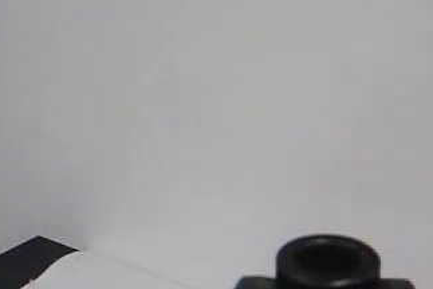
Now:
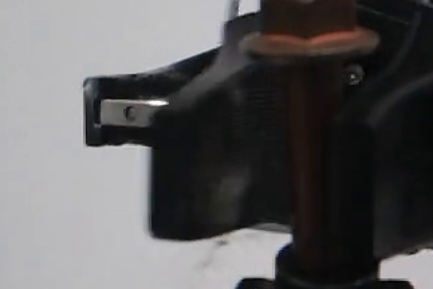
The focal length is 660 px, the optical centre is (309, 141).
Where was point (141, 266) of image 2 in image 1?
[164, 102]
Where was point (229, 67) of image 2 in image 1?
moved
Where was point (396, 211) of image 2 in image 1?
moved
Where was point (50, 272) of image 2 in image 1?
[72, 98]
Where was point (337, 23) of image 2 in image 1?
moved
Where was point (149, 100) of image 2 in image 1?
moved
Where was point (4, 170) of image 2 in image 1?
out of view
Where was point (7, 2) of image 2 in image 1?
out of view
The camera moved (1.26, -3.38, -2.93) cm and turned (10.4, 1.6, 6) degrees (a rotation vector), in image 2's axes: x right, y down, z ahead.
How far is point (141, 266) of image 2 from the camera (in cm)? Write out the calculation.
Same point in image 1: (164, 102)
Lens distortion: small
Without the rotation = (164, 102) rotated by (-10.4, -1.6, -6) degrees = (146, 239)
Shift in y = 239 - 266 = -27 px
Pixels from centre = 239 - 141 = 98 px
Depth = (focal length × move down - pixels from centre × move ahead) / shift = (660 × (-3.38) - 98 × (-2.93)) / (-27) = (-2230.8 - (-287.14)) / (-27) = -1943.66 / (-27) = 72.0 cm
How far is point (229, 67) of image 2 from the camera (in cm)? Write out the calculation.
Same point in image 1: it moved, so can't triangulate
Depth ≈ 12.2 cm
